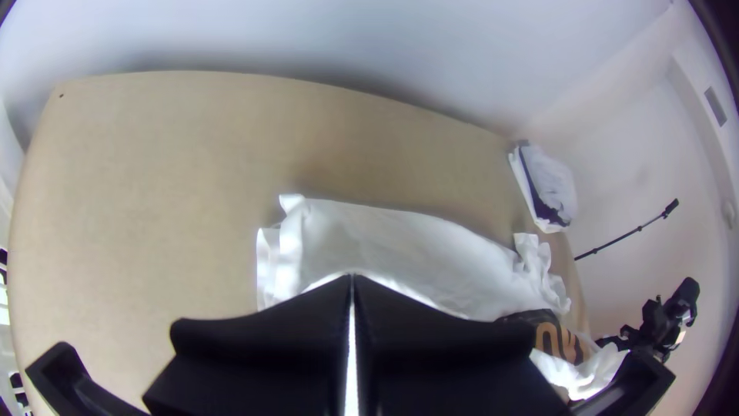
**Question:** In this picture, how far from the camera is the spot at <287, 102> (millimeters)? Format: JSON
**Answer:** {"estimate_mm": 299}

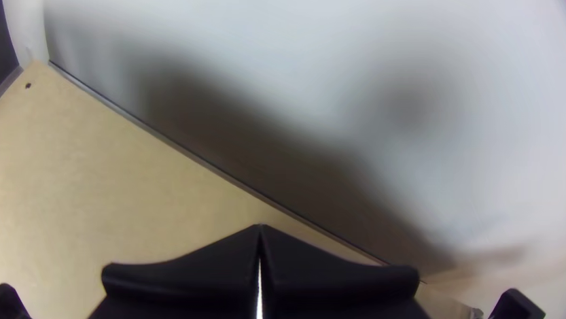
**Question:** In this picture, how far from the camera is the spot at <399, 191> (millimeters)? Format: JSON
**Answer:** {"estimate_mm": 440}

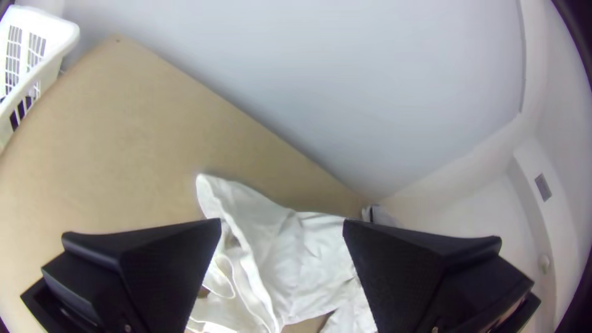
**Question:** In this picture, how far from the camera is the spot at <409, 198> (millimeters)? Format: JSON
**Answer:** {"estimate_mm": 1302}

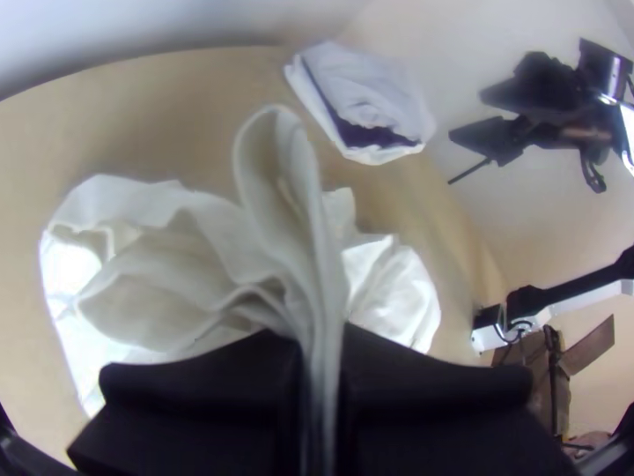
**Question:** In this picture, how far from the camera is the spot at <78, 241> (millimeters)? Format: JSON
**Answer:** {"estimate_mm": 182}

